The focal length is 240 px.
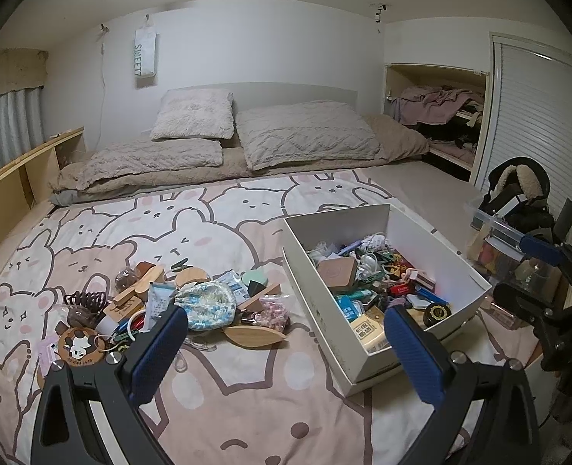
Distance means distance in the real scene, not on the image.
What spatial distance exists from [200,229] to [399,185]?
784 mm

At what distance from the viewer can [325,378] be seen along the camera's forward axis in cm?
28.6

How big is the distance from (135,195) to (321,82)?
48.04 inches

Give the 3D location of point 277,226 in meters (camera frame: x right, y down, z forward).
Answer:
(-0.022, -0.017, 0.640)

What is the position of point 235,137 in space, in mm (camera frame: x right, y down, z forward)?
(-248, -473, 1088)

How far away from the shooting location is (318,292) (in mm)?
319

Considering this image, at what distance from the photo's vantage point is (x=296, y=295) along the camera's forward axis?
0.426m

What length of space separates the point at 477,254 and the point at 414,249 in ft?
0.498

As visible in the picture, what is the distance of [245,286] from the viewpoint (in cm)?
44.3

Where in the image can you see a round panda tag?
(80,347)

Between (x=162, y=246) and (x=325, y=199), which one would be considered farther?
(x=325, y=199)

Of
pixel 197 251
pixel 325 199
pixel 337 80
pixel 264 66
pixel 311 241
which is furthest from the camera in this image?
pixel 337 80

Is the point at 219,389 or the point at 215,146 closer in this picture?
the point at 219,389

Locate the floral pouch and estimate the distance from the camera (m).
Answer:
(208, 303), 0.365 m

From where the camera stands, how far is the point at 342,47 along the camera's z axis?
113.2 cm

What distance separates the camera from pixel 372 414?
0.231 metres

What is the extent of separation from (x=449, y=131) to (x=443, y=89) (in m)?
0.279

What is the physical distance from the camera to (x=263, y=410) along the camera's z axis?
0.246 metres

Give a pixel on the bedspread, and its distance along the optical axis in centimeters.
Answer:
(256, 411), 24.4 centimeters

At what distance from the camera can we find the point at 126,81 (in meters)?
0.883
